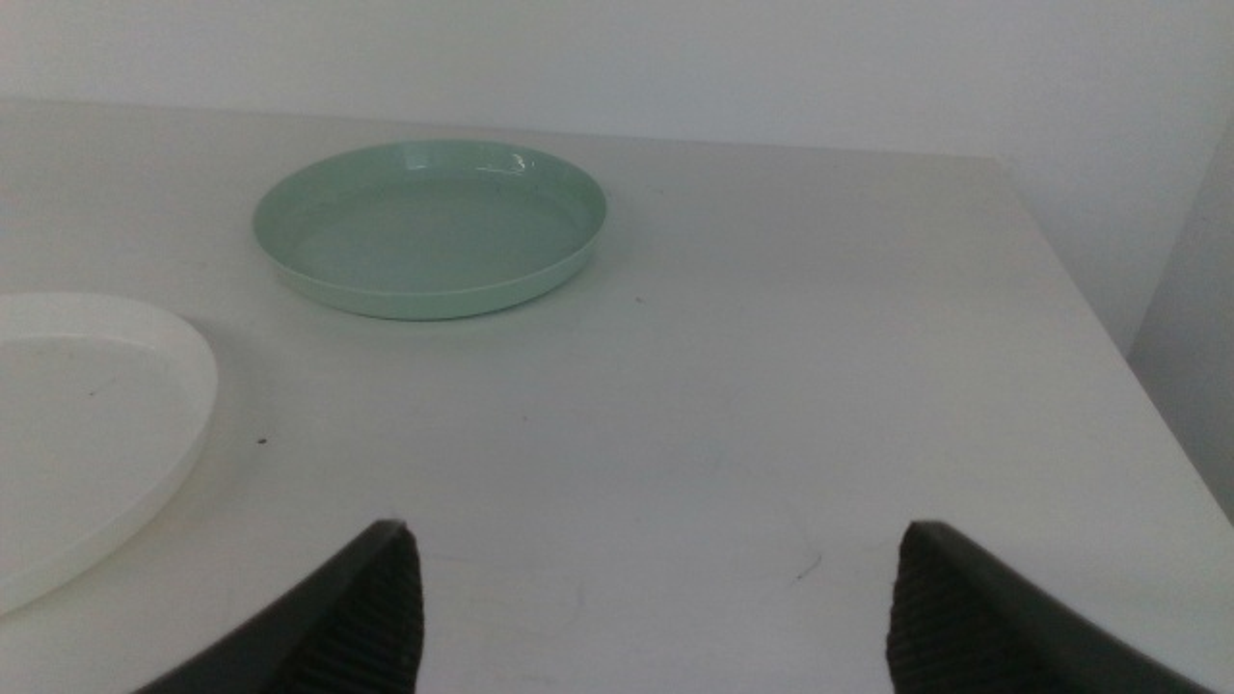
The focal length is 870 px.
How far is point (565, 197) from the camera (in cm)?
50.8
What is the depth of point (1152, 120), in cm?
58.0
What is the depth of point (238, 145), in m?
0.573
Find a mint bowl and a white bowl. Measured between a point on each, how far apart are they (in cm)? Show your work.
Mint bowl: at (434, 228), depth: about 48.8 cm
White bowl: at (80, 425), depth: about 34.2 cm
Offset across the image: about 14.5 cm
Depth offset = 48.8 - 34.2 = 14.6 cm
Straight-line distance = sqrt(offset across the image^2 + depth offset^2) = sqrt(14.5^2 + 14.6^2) = 20.6 cm
